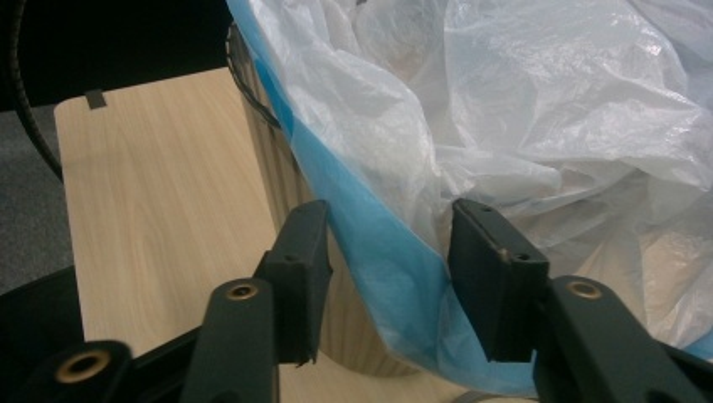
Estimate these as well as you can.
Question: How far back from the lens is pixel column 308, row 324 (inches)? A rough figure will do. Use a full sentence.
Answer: Along the camera's viewing axis, pixel column 308, row 324 is 3 inches out.

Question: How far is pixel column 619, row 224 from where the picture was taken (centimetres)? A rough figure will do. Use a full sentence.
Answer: The camera is separated from pixel column 619, row 224 by 12 centimetres.

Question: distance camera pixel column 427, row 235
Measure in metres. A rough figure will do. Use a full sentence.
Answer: Pixel column 427, row 235 has a depth from the camera of 0.10 metres.

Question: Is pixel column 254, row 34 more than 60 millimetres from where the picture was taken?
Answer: yes

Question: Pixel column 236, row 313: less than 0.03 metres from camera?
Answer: no

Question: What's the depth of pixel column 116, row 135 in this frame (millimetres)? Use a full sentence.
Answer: Looking through the camera, pixel column 116, row 135 is about 479 millimetres away.

